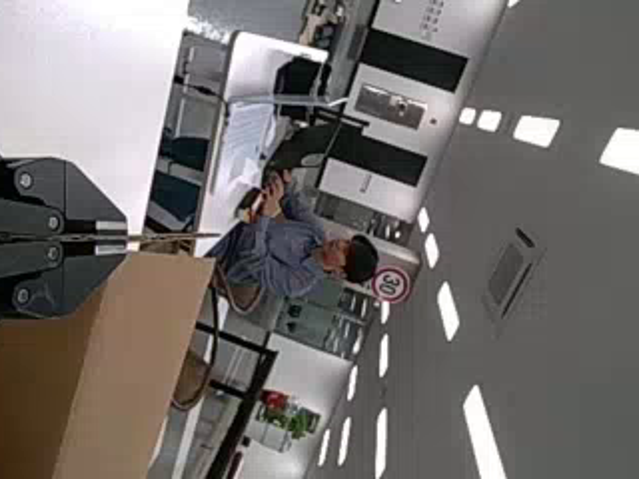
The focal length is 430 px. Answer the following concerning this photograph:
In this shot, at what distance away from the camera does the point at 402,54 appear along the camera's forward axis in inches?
303.49

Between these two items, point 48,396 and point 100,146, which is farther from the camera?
point 100,146

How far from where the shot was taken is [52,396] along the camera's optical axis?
24.9 centimetres

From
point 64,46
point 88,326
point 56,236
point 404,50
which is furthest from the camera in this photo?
point 404,50

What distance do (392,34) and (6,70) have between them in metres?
8.259

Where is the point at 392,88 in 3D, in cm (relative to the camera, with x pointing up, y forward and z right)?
(274.5, 788.4, 131.1)

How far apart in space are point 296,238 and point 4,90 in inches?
67.50

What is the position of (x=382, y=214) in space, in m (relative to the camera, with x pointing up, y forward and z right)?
(0.513, 8.890, 1.266)

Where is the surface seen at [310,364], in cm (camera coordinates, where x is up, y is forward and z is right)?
(-266.3, 923.5, -20.6)

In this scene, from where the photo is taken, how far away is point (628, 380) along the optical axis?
7.723ft

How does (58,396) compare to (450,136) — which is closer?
(58,396)

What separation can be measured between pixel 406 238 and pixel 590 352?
618.1 centimetres

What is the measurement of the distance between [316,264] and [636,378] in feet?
5.880

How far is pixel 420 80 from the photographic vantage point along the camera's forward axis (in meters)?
7.829

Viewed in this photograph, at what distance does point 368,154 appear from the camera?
834.0cm

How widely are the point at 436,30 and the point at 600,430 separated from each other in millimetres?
6908

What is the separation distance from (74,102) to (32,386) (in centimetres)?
24.2

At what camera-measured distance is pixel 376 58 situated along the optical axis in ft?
25.464

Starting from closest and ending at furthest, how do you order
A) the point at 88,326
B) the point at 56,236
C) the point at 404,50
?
the point at 56,236 < the point at 88,326 < the point at 404,50

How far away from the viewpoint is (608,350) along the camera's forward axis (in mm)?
2577

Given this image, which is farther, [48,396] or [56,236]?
[48,396]

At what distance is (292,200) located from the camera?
212.4 centimetres

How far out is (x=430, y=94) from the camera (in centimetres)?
791.2
